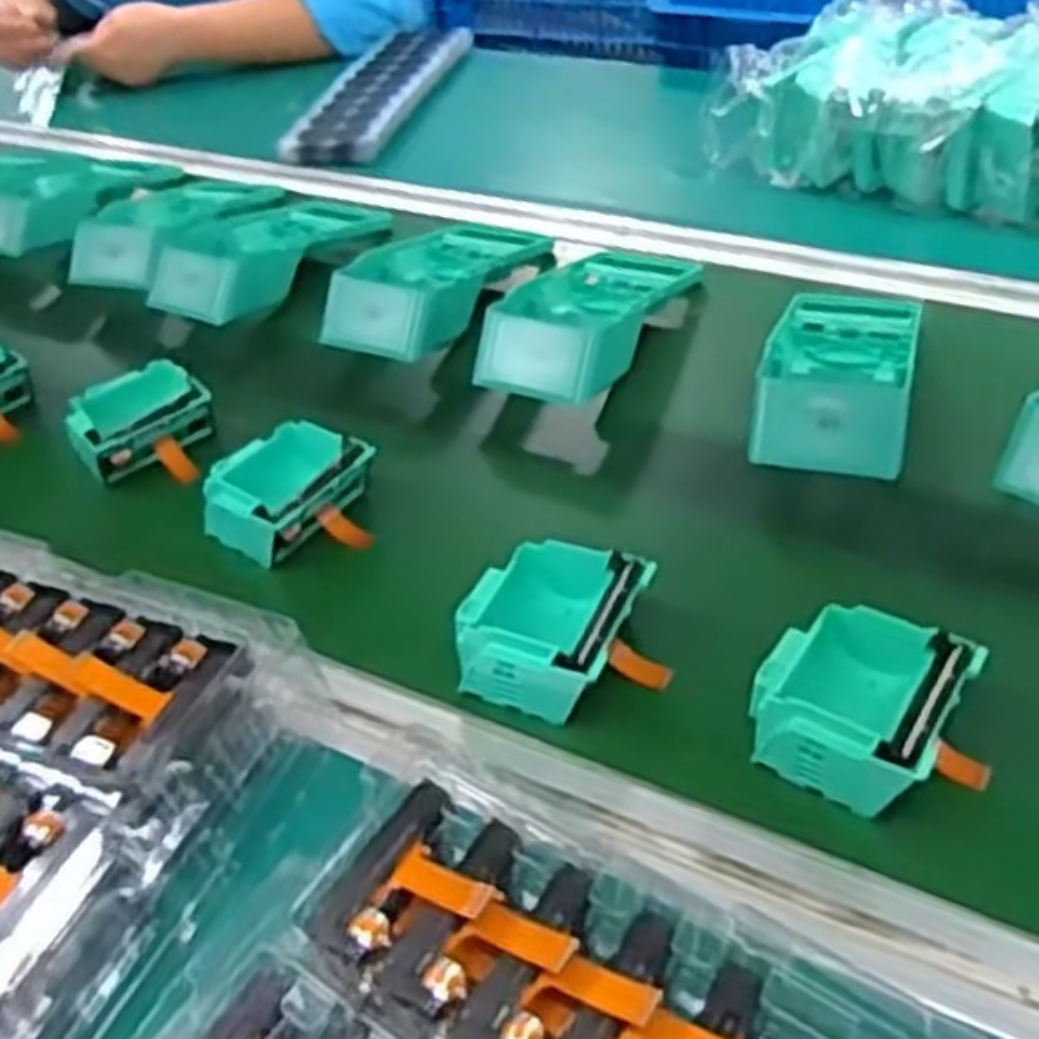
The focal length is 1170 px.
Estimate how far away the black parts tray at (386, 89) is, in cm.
112.3
